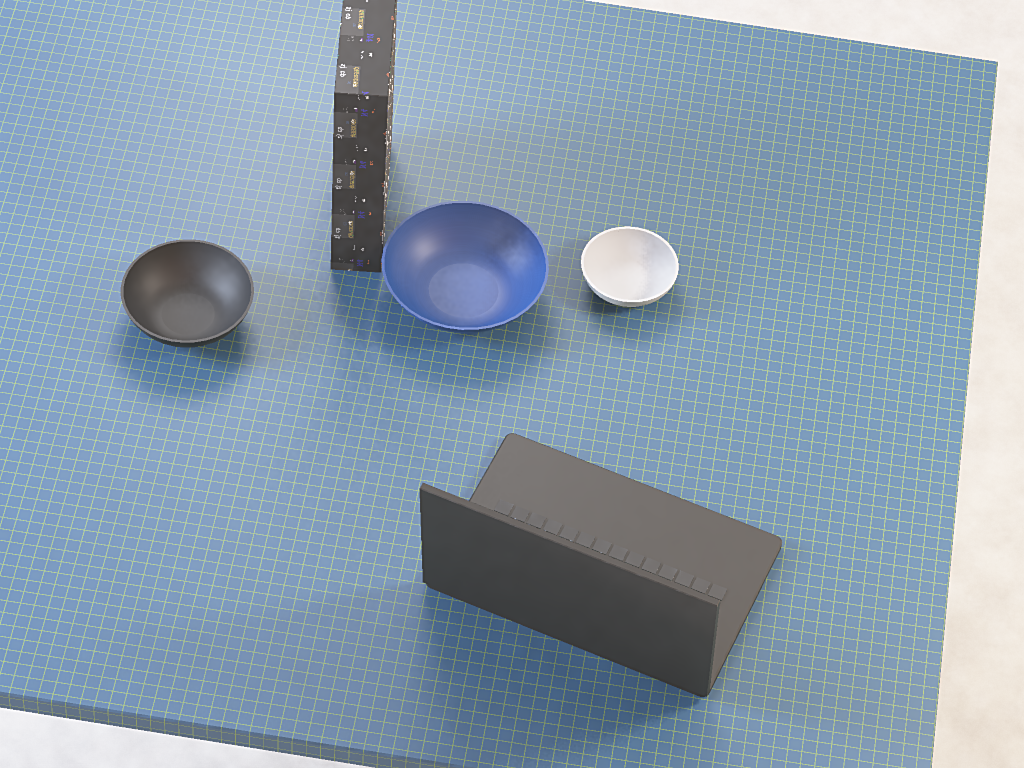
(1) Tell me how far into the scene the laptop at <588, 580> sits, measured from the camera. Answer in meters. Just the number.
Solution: 3.56
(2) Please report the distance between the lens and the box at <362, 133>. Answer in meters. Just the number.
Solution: 3.80
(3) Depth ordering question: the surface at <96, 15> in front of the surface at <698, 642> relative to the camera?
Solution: No.
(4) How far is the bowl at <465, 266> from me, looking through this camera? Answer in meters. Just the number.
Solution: 3.99
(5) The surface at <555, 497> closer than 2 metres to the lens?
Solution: No.
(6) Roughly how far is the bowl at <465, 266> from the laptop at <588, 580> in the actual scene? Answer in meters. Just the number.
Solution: 0.56
